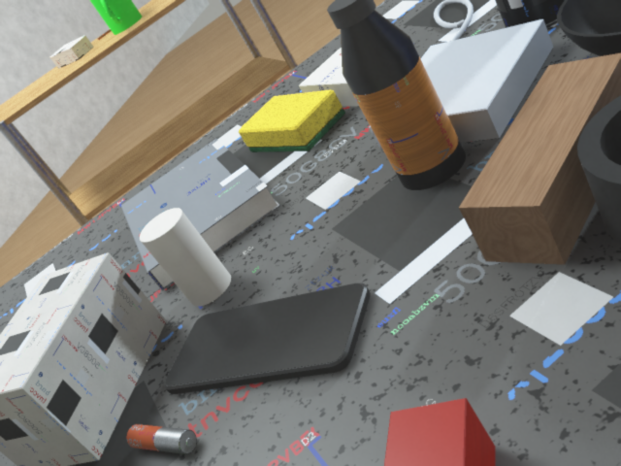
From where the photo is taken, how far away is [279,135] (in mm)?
687

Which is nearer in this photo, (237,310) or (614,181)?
(614,181)

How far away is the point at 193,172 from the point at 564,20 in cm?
37.4

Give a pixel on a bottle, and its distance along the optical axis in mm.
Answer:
(396, 95), 480 mm

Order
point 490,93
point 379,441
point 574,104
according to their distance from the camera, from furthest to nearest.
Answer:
point 490,93, point 574,104, point 379,441

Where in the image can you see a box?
(73, 362)

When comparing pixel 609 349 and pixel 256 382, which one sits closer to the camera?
pixel 609 349

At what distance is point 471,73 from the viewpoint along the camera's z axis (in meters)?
0.57

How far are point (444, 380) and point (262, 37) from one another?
12.122 feet

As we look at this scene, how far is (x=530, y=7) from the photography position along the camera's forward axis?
0.61 m

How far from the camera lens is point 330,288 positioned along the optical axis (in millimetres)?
470

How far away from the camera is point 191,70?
409.6 centimetres

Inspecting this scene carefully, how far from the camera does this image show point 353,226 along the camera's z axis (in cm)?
53.2

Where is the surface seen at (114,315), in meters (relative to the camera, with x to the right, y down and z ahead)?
(-0.141, 0.059, 0.515)

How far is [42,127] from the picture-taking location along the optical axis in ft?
12.17

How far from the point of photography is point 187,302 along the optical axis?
570mm

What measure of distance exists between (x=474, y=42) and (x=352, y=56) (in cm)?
18.1

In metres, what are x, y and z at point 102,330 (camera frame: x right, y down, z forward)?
(-0.146, 0.068, 0.500)

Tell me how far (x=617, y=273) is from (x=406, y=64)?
0.20 metres
